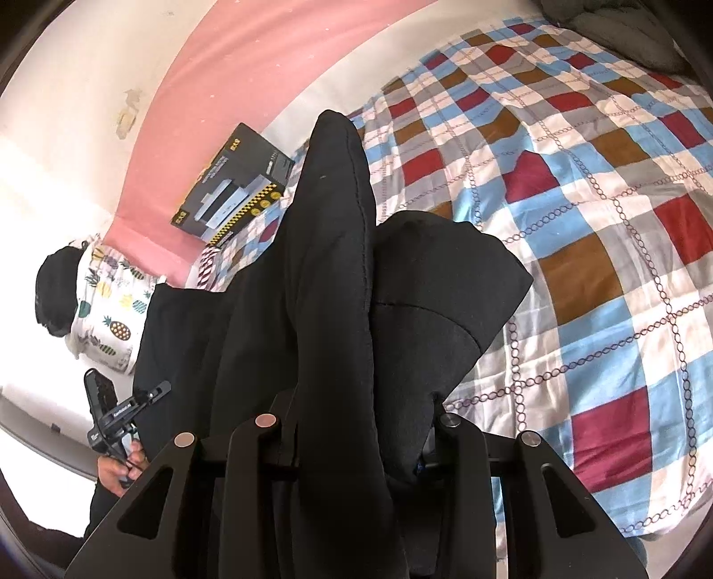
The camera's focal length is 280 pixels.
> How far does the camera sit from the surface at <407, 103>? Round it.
22 inches
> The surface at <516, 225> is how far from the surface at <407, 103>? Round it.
20 inches
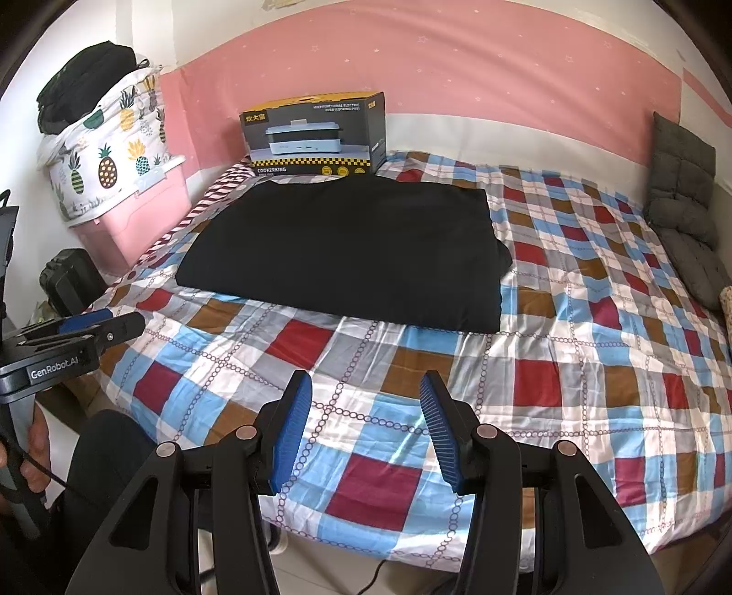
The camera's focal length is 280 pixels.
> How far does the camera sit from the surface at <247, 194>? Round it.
22 inches
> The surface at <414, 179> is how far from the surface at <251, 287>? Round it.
21 inches
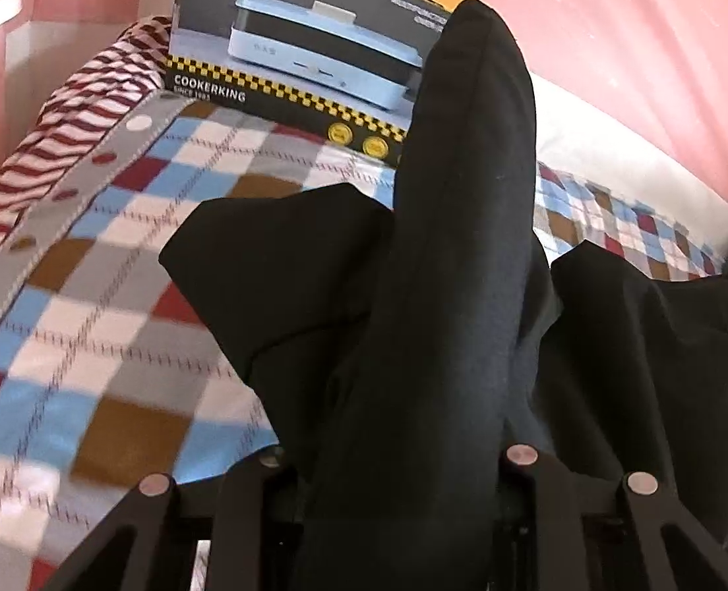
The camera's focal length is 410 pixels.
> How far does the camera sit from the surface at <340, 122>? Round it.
20 inches
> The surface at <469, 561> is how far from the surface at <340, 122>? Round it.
21 inches
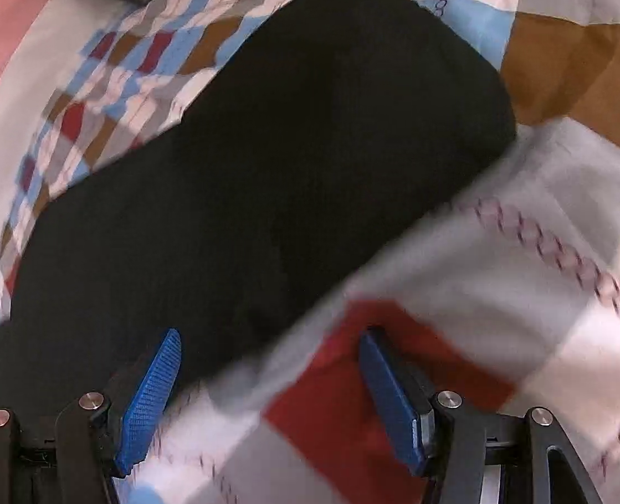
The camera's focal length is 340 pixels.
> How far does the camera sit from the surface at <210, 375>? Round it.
5 inches
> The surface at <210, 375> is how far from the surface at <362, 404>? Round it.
3 inches
